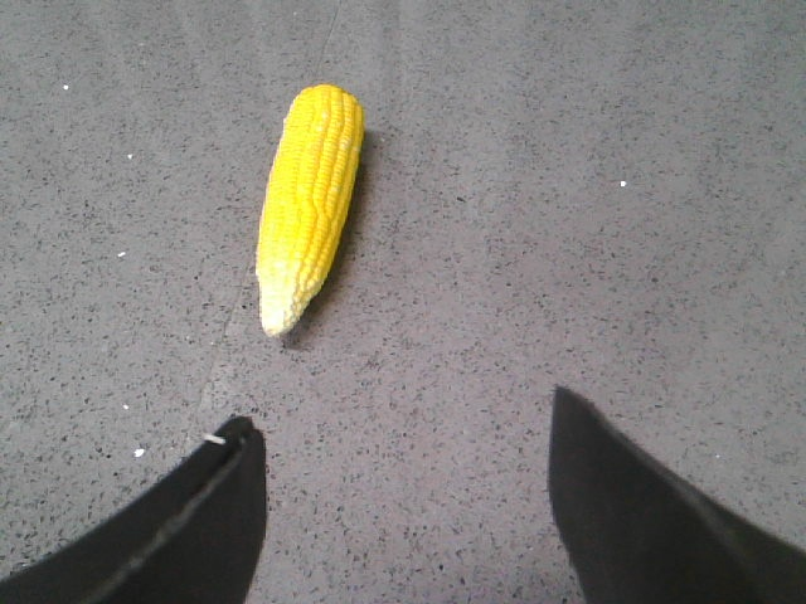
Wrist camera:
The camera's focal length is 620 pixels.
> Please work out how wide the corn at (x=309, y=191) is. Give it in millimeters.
46
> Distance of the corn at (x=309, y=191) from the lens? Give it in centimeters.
34.6
